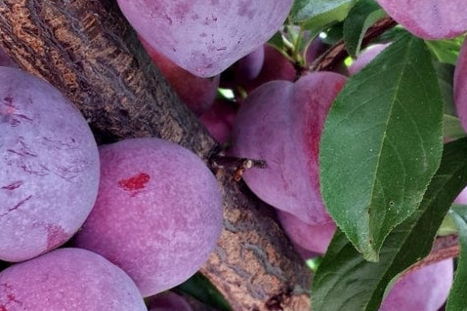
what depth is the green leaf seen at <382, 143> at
approximately 31.5 centimetres
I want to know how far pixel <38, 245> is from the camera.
approximately 29.0 centimetres
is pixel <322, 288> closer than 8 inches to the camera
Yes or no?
no
